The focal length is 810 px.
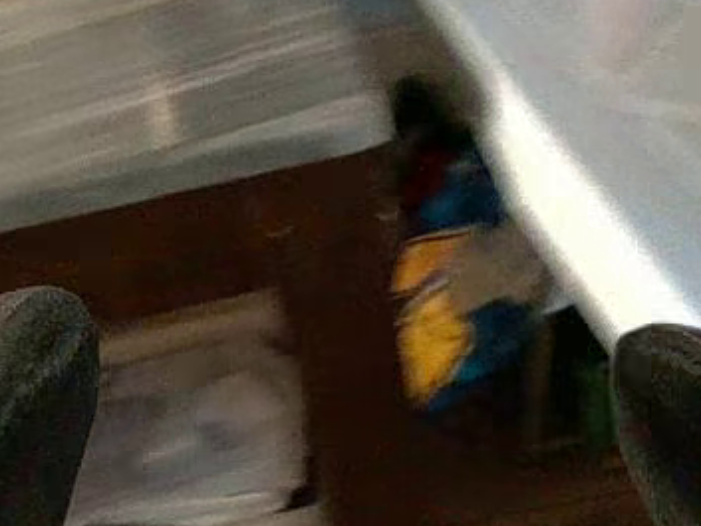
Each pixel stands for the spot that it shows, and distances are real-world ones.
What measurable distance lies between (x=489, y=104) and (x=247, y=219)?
118 mm

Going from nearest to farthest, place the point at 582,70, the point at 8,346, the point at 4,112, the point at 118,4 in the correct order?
the point at 8,346
the point at 582,70
the point at 4,112
the point at 118,4

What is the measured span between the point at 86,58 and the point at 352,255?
0.645ft

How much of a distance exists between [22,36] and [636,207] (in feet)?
1.349

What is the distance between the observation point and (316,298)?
0.389m

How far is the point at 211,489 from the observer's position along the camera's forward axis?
0.777 metres

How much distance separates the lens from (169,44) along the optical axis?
1.419 feet

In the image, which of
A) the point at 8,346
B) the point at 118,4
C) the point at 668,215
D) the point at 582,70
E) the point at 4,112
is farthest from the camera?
the point at 118,4

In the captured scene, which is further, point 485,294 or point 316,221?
point 485,294

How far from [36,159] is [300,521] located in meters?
0.554

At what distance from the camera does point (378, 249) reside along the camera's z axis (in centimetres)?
37.2

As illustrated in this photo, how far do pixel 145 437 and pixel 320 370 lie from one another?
0.480 m

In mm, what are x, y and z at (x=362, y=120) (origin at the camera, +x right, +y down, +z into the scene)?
(4, -58, 329)

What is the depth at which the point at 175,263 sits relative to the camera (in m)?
0.362

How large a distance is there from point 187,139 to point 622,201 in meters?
0.177

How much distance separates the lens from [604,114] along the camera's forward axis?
0.956 ft

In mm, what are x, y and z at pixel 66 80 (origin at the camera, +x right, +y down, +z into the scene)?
(-151, -97, 420)

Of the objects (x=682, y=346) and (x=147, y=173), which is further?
(x=147, y=173)

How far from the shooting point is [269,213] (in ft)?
1.153

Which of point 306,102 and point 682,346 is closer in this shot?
point 682,346

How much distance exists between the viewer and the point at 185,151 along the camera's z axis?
0.328m

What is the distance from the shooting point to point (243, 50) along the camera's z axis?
15.98 inches

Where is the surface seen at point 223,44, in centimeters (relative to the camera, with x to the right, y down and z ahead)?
(-6.6, -11.4, 41.6)
